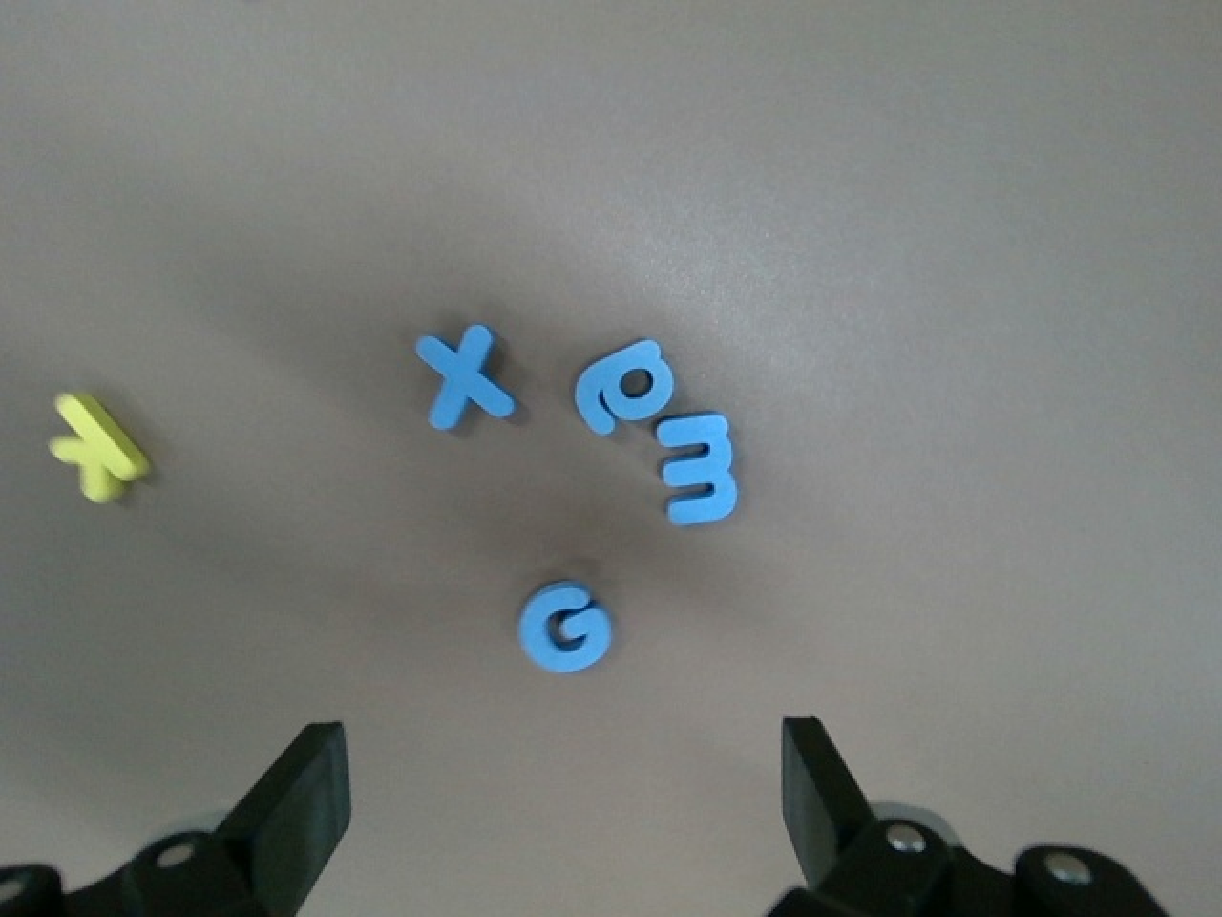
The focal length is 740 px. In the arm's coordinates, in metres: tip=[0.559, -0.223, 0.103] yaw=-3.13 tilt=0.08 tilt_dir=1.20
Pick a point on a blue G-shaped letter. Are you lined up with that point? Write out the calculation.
Blue G-shaped letter: at (562, 629)
Where the gripper would land: (590, 574)
Gap right in the image ≈ -0.010 m
Gap up in the image ≈ -0.020 m
Image right, in the arm's axes = (cos(yaw), sin(yaw)) = (cos(-3.13), sin(-3.13)) = (-1.000, -0.012)
Image up, in the arm's axes = (-sin(yaw), cos(yaw)) = (0.012, -1.000)
Move = gap right · image right + gap up · image up = -0.010 · (-1.000, -0.012) + (-0.020) · (0.012, -1.000) = (0.010, 0.020) m
Goal = tip + move = (0.559, -0.223) + (0.010, 0.020) = (0.569, -0.203) m
Length of the move = √(0.010² + 0.020²) = 0.022 m
Lined up (within 0.02 m)? 0.022 ≥ 0.02, so no
